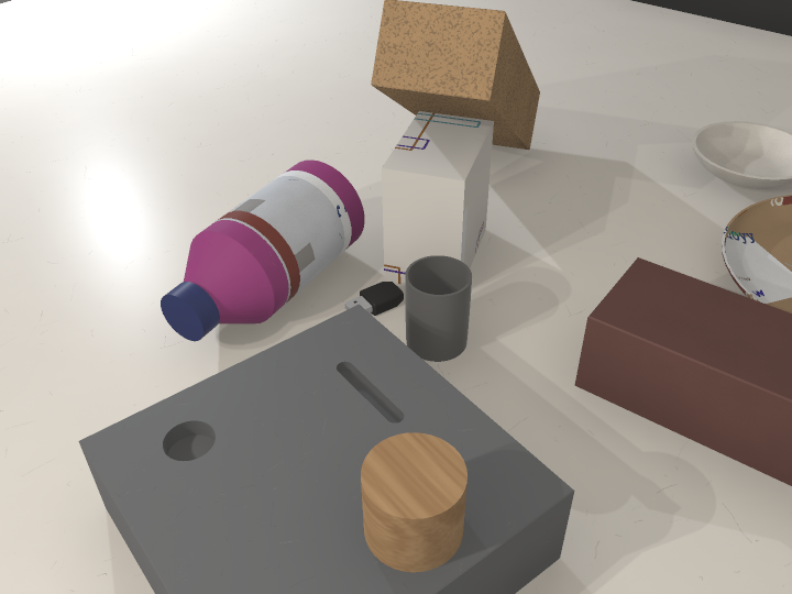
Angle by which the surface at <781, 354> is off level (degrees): 0
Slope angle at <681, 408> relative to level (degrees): 90
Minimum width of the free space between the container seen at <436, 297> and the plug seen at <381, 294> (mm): 19
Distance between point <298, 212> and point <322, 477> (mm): 182
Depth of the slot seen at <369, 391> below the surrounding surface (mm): 6
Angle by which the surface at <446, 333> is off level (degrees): 89
